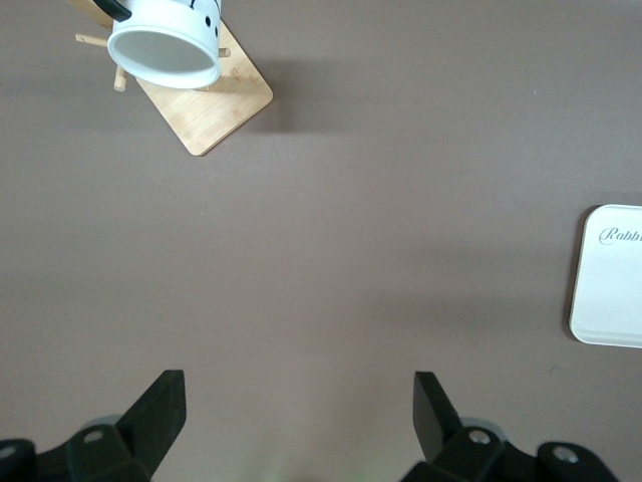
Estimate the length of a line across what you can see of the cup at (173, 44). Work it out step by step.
Real span ≈ 9.0 cm
Edge pixels: (107, 44), (218, 44)
Apparent span = 218 - 107 = 111 px
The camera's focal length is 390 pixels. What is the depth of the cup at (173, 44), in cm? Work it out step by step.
Depth = focal length * real span / apparent span = 390 * 9.0 / 111 = 31.6 cm
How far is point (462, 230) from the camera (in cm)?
61.0
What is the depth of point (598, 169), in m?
0.587
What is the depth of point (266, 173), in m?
0.614
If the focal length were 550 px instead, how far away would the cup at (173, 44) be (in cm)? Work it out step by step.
Depth = focal length * real span / apparent span = 550 * 9.0 / 111 = 44.6 cm
